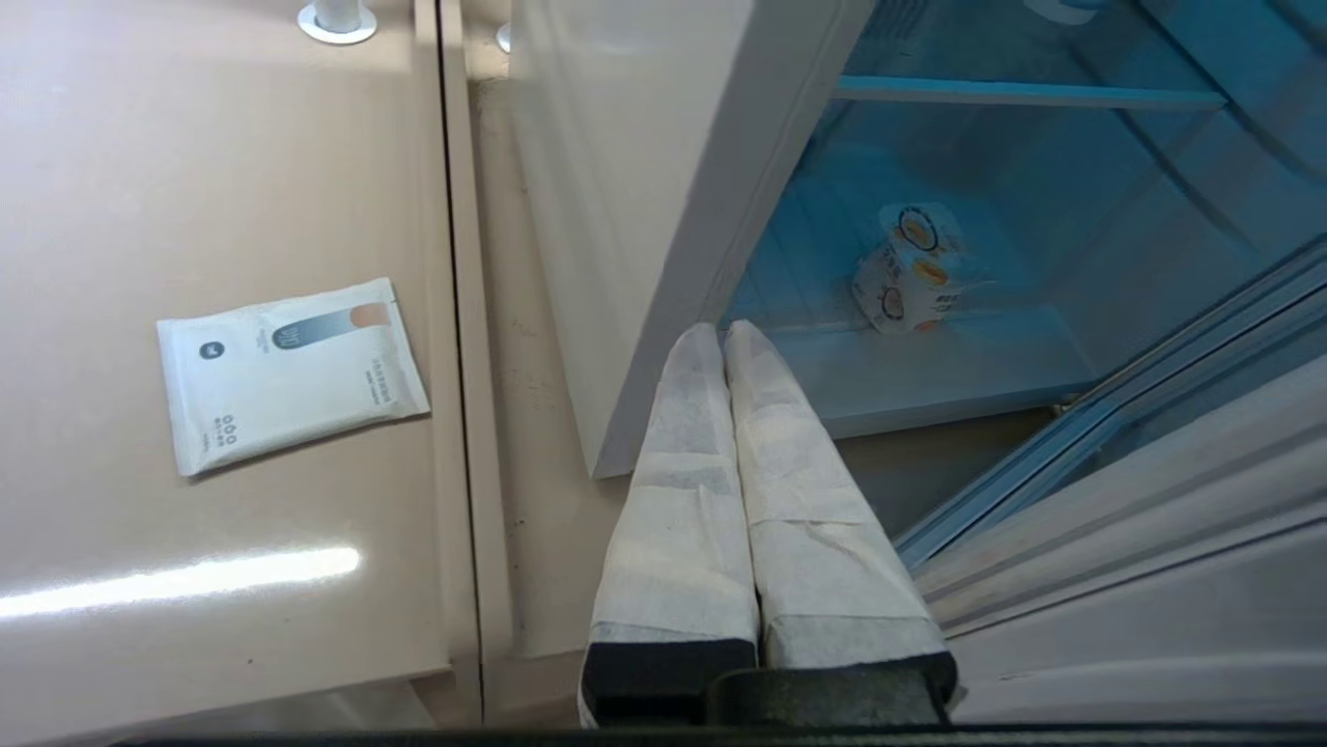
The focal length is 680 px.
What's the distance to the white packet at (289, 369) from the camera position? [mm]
That's 387 mm.

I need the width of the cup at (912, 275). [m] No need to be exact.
Approximately 0.07 m.

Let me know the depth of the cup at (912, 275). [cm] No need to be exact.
Its depth is about 39 cm.

